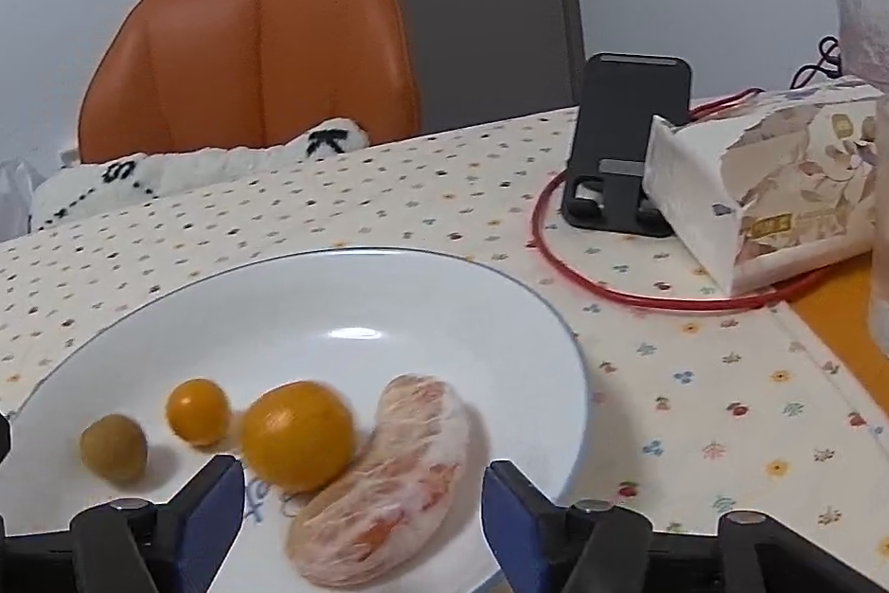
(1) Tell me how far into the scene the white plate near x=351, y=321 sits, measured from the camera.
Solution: Roughly 29.5 cm.
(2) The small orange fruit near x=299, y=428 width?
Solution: That'd be about 3.6 cm.
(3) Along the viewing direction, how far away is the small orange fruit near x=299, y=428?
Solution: 21.6 cm from the camera.
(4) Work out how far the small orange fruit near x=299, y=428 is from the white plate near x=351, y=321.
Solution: It comes to 8.6 cm.
